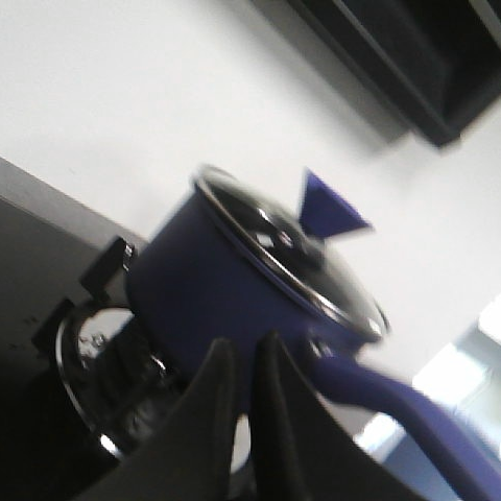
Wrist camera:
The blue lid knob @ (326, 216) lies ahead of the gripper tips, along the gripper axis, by 8.6 in.
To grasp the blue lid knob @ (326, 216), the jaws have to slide right.
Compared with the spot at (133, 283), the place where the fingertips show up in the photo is lower.
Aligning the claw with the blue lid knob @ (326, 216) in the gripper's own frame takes 2.1 in to the right and 1.5 in down.
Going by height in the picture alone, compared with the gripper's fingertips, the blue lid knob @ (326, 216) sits higher.
